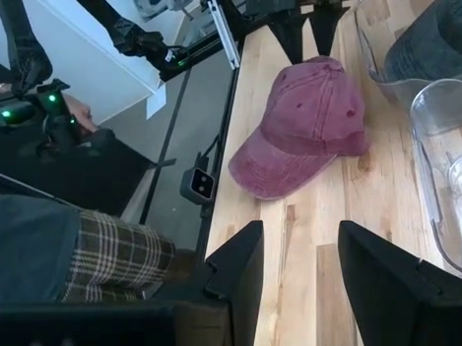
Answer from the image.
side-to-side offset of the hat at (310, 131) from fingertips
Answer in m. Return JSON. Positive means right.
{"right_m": 0.033}
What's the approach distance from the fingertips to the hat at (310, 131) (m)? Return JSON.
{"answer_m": 0.299}
